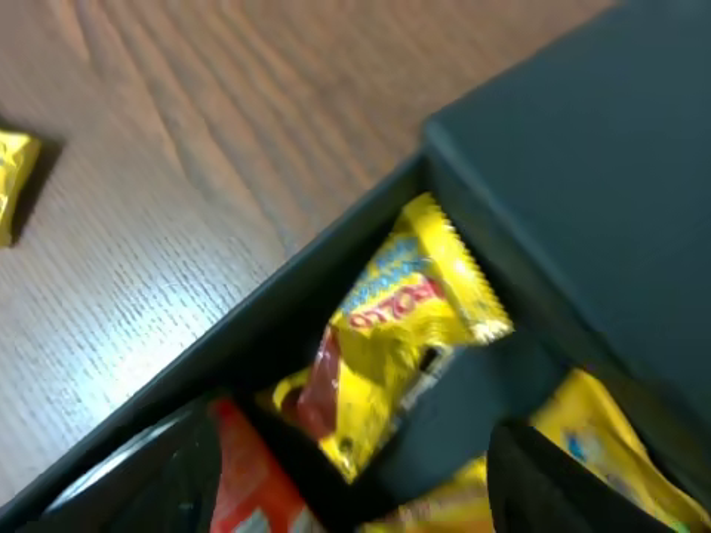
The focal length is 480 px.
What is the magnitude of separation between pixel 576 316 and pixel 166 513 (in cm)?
9.8

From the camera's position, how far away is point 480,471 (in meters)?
0.19

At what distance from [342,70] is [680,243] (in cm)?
15.0

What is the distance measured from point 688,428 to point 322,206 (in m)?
0.15

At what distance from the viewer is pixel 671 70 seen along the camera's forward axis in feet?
0.47

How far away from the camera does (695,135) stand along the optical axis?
135mm

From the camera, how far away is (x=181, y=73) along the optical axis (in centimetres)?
22.2

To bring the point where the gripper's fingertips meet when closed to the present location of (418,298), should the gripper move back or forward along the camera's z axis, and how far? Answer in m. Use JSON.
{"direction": "forward", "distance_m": 0.063}

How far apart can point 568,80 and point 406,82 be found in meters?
0.09

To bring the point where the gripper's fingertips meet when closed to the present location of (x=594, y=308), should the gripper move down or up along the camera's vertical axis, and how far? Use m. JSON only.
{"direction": "up", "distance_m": 0.024}

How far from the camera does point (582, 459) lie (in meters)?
0.15

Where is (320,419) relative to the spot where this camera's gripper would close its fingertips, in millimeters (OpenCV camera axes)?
(-10, 19, 72)

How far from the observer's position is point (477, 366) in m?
0.19

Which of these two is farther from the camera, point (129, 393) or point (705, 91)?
point (129, 393)

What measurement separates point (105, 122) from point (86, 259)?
0.216ft

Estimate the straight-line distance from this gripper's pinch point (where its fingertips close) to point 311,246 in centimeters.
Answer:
5.3

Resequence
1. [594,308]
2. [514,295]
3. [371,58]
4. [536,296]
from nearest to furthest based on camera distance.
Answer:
[594,308], [536,296], [514,295], [371,58]

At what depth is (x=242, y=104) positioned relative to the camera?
0.22 metres

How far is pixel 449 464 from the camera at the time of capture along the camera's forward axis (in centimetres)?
19.3

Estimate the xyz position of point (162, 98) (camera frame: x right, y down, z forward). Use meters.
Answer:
(-0.090, -0.078, 0.223)

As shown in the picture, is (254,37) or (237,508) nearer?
(237,508)

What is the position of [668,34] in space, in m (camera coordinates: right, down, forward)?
(0.098, -0.072, 0.149)

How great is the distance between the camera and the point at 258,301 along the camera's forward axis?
0.431 feet

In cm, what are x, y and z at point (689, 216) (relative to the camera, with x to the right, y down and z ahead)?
(8.7, -1.3, 12.5)

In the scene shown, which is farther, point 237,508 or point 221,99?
point 221,99

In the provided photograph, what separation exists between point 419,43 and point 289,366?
0.15m

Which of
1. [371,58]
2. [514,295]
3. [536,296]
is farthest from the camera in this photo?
[371,58]
